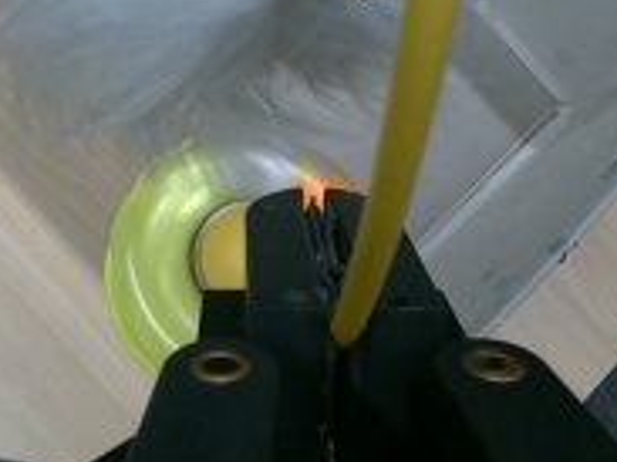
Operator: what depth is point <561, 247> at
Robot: 34.7 centimetres
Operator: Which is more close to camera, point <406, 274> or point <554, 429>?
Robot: point <554, 429>
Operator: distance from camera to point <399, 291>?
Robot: 8.5 centimetres
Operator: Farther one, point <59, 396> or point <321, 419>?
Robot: point <59, 396>
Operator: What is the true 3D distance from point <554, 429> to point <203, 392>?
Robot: 3.1 centimetres
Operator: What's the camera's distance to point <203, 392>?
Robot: 7.0 centimetres
